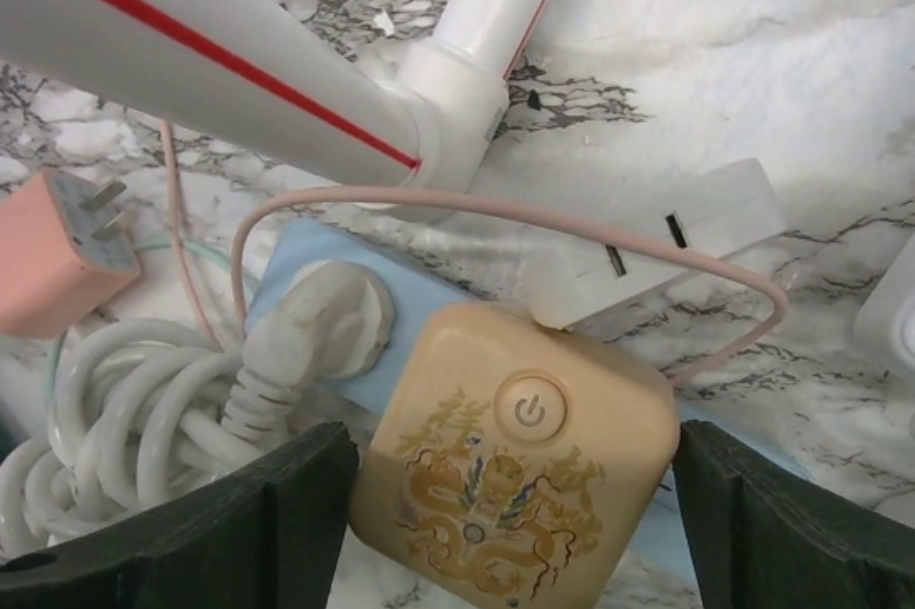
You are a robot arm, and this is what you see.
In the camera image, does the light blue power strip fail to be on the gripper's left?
No

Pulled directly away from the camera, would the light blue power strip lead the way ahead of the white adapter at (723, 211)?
Yes

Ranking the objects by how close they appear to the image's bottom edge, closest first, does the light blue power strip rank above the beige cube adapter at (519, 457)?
No

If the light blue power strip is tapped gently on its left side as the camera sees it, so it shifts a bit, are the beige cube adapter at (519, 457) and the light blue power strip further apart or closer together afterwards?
Closer together

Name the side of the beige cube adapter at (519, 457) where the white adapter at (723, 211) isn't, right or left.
Left

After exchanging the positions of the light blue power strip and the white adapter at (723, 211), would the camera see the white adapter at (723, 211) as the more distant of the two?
Yes

